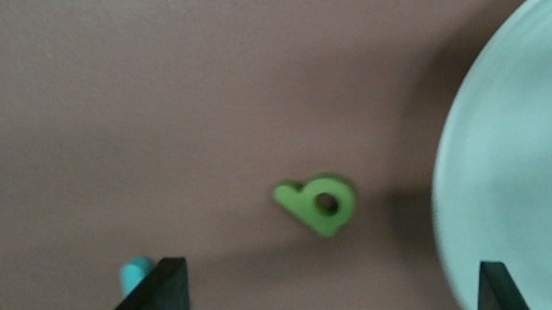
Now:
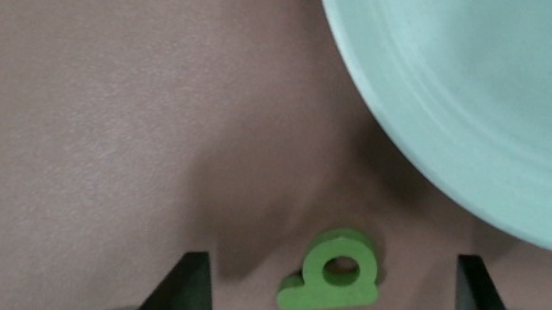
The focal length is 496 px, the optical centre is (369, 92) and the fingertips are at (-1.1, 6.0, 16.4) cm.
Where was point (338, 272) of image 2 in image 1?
[320, 203]
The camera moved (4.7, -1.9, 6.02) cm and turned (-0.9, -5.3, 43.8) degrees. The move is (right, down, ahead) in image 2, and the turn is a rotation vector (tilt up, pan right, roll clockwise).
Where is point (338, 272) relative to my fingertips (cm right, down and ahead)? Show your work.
In image 1: (320, 203)
Lens distortion: small
Corrected for the turn = (320, 203) rotated by (0.9, 5.3, -43.8) degrees = (449, 182)
Shift in x = 449 - 338 = 111 px
Pixels from centre = 449 - 369 = 80 px
Depth = (focal length * move right - pixels from centre * move ahead) / shift = (496 * 4.7 - 80 * 6.02) / 111 = (2331.2 - 481.6) / 111 = 1849.6 / 111 = 16.7 cm
Right of the camera = (x - centre x) * depth / focal length = (338 - 369) * 16.7 / 496 = -1.0 cm
Down from the camera = (y - centre y) * depth / focal length = (272 - 92) * 16.7 / 496 = 6.1 cm
From the fingertips = (right, down, depth) - fingertips = (-1.0, 6.1, 16.7) - (-1.1, 6.0, 16.4) = (0.1, 0.1, 0.3) cm
Is that point where the fingertips would close? yes
